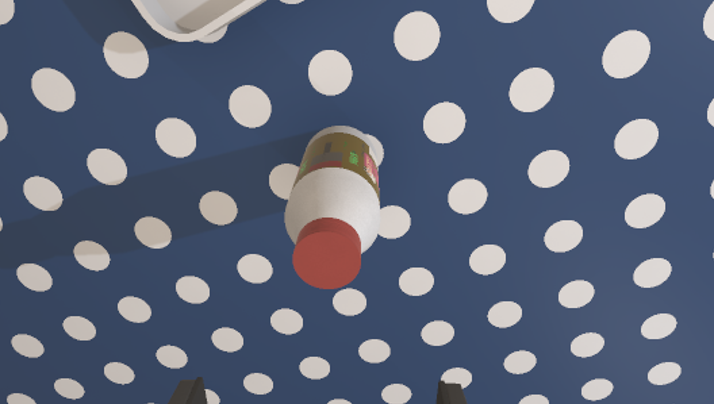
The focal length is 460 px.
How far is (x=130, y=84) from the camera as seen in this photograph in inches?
11.56

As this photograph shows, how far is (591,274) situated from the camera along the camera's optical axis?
1.141ft

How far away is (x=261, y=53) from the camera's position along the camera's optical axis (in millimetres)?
284

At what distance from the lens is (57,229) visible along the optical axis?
340 millimetres

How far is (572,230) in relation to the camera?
13.07 inches

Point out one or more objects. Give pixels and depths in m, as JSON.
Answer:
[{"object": "bottle", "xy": [334, 207], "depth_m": 0.213}]

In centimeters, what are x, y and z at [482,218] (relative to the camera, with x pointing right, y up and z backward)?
(8.9, -1.2, -32.9)

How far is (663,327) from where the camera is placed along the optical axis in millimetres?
368

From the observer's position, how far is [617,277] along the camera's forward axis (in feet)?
1.143

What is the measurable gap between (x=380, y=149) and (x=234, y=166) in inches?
3.91

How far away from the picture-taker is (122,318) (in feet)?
1.231

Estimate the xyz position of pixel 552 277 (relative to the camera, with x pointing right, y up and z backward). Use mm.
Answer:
(148, -58, -350)
